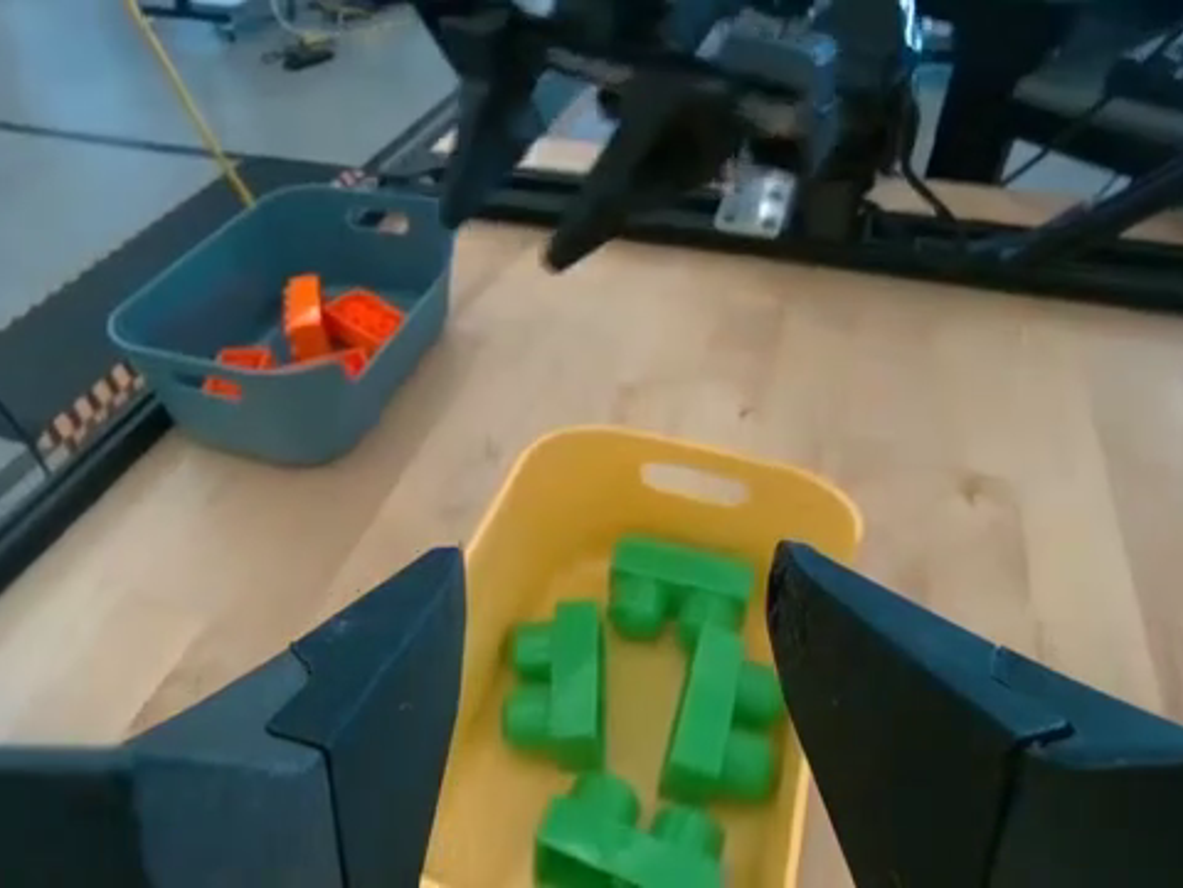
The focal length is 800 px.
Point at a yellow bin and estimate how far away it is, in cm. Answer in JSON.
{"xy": [605, 482], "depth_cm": 37.2}
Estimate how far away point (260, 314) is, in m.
0.551
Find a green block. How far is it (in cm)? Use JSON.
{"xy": [555, 649], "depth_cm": 33.2}
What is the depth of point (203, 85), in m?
3.378
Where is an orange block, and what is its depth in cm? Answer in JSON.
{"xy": [365, 319], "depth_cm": 52.9}
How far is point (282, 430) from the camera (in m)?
0.435
